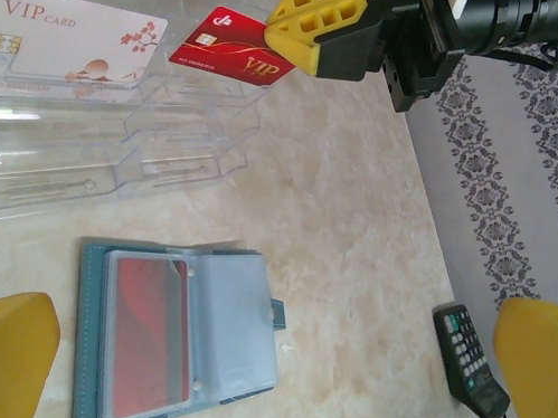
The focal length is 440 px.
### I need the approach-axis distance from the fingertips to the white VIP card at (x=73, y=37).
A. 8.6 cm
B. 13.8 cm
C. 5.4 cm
B. 13.8 cm

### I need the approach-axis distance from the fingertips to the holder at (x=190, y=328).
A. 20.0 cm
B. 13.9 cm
B. 13.9 cm

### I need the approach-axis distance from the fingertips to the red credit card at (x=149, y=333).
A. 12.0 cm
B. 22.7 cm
A. 12.0 cm

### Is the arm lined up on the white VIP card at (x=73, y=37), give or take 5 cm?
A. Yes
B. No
B. No

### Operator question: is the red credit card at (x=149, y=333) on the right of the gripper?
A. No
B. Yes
A. No

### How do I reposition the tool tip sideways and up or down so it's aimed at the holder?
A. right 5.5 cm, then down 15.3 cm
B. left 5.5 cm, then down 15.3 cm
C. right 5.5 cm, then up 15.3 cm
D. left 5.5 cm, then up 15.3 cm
B. left 5.5 cm, then down 15.3 cm

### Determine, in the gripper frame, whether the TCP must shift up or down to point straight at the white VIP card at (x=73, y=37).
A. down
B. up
B. up

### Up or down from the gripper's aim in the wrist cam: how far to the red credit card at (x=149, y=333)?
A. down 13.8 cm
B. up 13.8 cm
A. down 13.8 cm

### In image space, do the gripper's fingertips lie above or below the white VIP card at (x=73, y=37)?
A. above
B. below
B. below

